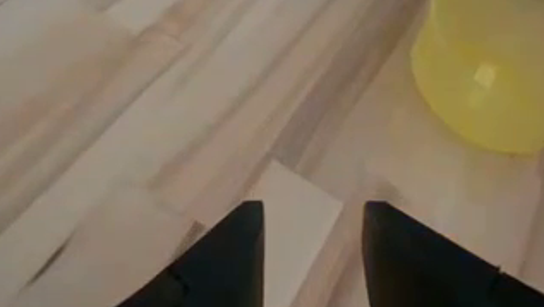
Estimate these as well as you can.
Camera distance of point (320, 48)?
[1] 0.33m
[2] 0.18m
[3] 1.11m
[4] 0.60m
1
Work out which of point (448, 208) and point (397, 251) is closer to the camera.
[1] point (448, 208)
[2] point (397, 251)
2
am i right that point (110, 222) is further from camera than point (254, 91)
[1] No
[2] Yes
1
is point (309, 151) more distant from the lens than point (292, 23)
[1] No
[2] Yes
1
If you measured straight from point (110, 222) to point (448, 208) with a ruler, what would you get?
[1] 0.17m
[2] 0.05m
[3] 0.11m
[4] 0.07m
1
